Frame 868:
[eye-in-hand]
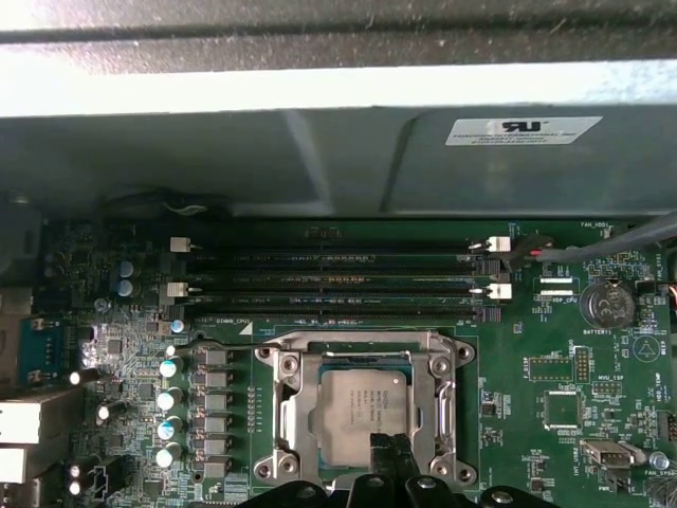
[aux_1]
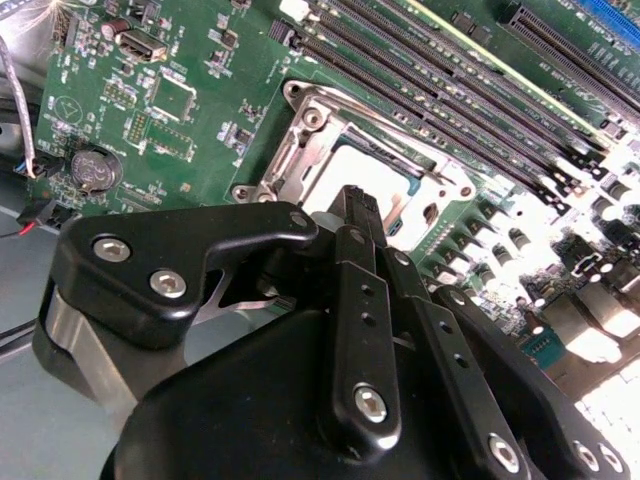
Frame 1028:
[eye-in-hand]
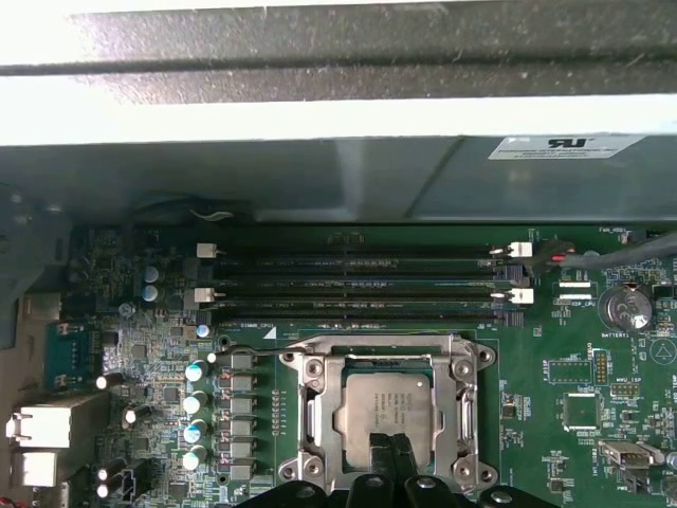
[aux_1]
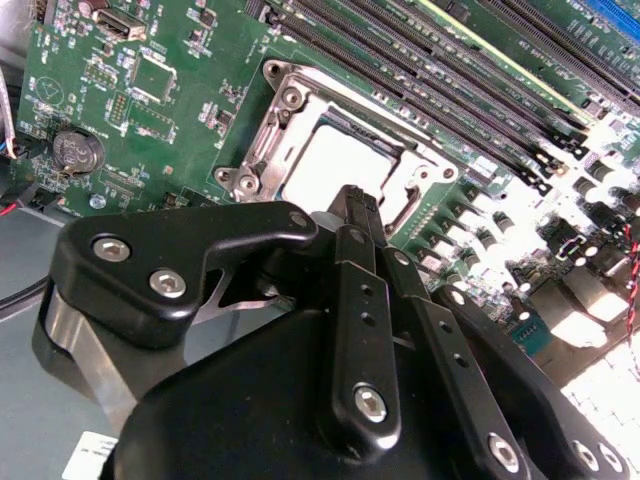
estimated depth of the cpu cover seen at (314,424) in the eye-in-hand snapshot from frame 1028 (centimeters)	19.5
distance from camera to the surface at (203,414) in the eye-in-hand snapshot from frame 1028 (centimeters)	20.4
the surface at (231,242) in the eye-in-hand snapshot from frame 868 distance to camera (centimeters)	20.5
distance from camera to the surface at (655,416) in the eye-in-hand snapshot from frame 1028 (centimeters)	19.6
